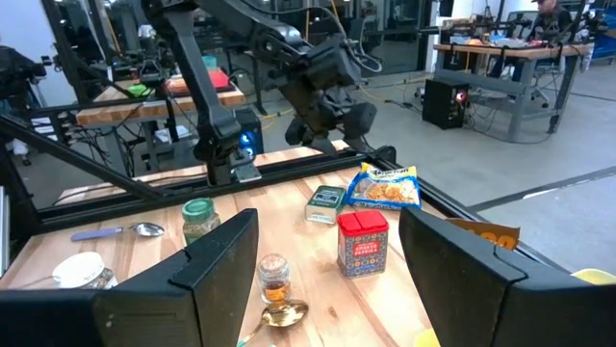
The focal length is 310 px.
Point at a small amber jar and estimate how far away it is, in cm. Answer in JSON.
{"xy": [272, 269], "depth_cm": 39.1}
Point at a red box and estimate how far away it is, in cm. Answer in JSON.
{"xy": [362, 226], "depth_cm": 42.1}
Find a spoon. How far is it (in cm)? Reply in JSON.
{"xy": [283, 313], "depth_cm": 38.0}
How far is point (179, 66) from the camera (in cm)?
59.3
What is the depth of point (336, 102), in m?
0.542
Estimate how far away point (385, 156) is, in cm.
77.1
